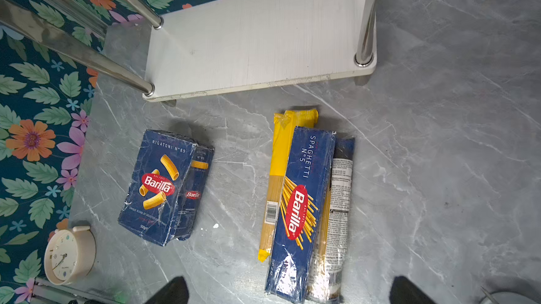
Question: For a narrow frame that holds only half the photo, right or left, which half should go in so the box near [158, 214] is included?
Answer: Left

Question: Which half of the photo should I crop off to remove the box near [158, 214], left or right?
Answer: Left

